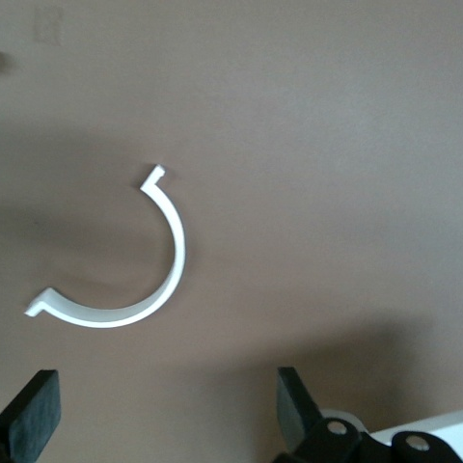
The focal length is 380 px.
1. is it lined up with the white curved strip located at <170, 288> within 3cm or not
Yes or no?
Yes.
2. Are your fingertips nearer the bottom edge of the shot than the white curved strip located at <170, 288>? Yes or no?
Yes.
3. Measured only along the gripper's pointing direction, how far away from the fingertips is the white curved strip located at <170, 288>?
20.2cm.
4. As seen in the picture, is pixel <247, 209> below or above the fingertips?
Above.
